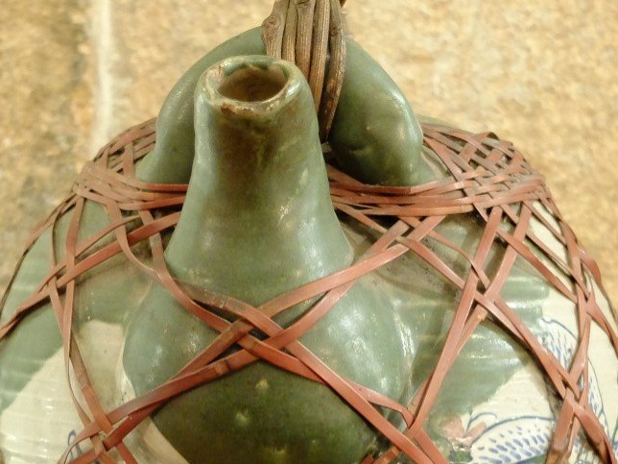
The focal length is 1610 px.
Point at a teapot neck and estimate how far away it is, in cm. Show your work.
Location: (255, 187)
Edge pixels: (255, 56), (257, 303)
Size in the image = sqrt((257 - 255)^2 + (303 - 56)^2) = 247 px
Physical size: about 8.2 cm
Distance from the camera = focal length * physical size / size in the image = 1610 * 8.2 / 247 = 53.4 cm
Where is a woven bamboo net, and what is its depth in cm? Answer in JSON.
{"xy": [396, 430], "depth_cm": 55.9}
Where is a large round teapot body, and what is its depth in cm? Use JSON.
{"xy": [307, 448], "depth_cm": 54.7}
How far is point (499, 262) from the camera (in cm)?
60.0
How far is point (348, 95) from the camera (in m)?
0.590
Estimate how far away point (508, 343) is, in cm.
58.7
